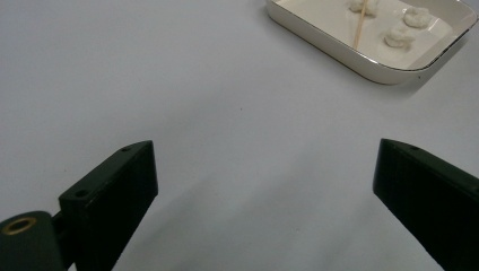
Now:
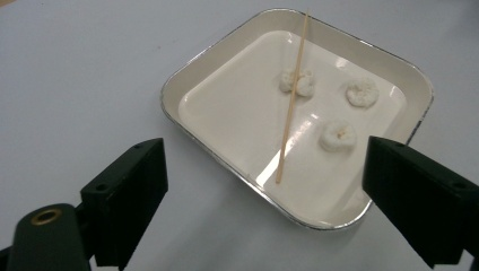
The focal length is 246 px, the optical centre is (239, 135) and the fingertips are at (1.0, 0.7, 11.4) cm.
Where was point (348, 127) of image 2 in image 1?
[408, 30]
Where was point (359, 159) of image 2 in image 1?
[415, 56]
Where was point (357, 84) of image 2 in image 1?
[414, 9]
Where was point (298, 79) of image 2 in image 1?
[368, 0]
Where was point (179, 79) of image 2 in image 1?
out of view
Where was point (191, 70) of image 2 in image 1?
out of view
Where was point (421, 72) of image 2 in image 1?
[468, 5]
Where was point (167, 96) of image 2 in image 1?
out of view
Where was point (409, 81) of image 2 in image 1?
[455, 14]
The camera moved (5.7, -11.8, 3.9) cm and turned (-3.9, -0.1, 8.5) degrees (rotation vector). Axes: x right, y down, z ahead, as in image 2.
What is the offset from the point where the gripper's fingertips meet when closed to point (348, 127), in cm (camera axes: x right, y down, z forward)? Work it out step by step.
Same point in image 1: (408, 30)
Lens distortion: small
Without the rotation = (408, 30) rotated by (3.9, 0.1, -8.5) degrees = (395, -16)
Shift in y = -16 - 127 = -143 px
Pixels from centre = -16 - 135 = -151 px
Depth = (focal length × move down - pixels from centre × move ahead) / shift = (246 × (-11.8) - (-151) × 3.9) / (-143) = (-2902.8 - (-588.9)) / (-143) = -2313.9 / (-143) = 16.2 cm
Right of the camera = (x - centre x) × depth / focal length = (348 - 239) × 16.2 / 246 = 7.2 cm
Down from the camera = (y - centre y) × depth / focal length = (127 - 135) × 16.2 / 246 = -0.5 cm
From the fingertips = (right, down, depth) - fingertips = (7.2, -0.5, 16.2) - (1.0, 0.7, 11.4) = (6.2, -1.2, 4.8) cm
Between the fingers? no
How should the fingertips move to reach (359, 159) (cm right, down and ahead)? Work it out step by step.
Same point in image 1: (415, 56)
Lens distortion: small
Without the rotation = (415, 56) rotated by (3.9, 0.1, -8.5) degrees = (405, 11)
Shift in y = 11 - 159 = -148 px
Pixels from centre = 11 - 135 = -124 px
Depth = (focal length × move down - pixels from centre × move ahead) / shift = (246 × (-11.8) - (-124) × 3.9) / (-148) = (-2902.8 - (-483.6)) / (-148) = -2419.2 / (-148) = 16.3 cm
Right of the camera = (x - centre x) × depth / focal length = (359 - 239) × 16.3 / 246 = 8.0 cm
Down from the camera = (y - centre y) × depth / focal length = (159 - 135) × 16.3 / 246 = 1.6 cm
From the fingertips = (right, down, depth) - fingertips = (8.0, 1.6, 16.3) - (1.0, 0.7, 11.4) = (7.0, 0.9, 4.9) cm
Between the fingers? no
